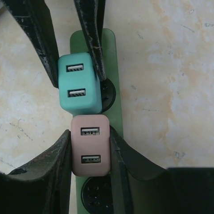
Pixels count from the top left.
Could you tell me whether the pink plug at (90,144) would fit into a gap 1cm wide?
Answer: no
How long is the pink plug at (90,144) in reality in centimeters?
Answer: 3.9
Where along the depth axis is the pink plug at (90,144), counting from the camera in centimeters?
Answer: 12.5
